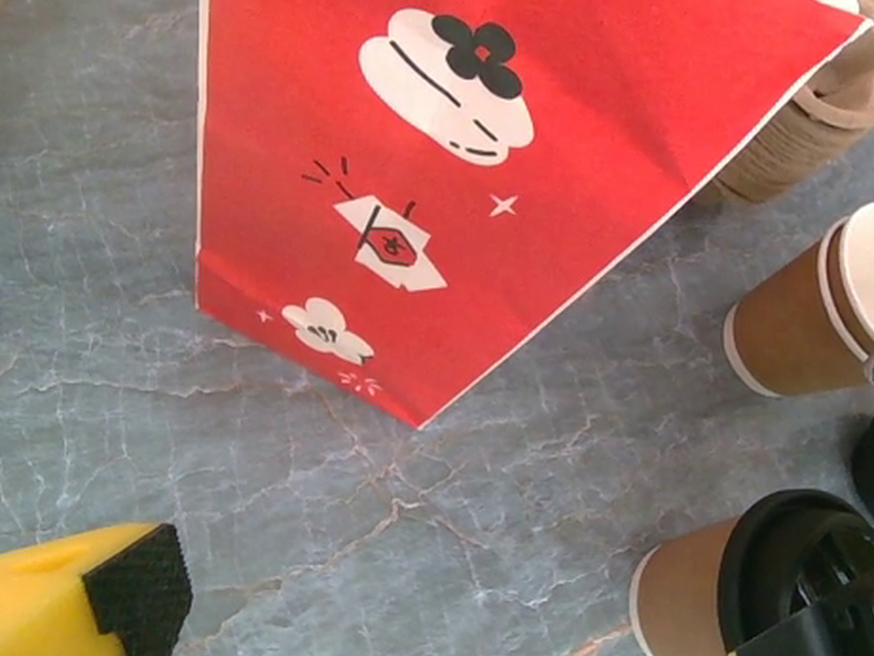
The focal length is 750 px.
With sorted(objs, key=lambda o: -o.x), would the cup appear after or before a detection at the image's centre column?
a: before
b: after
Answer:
a
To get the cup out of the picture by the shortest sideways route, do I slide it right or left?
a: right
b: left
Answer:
a
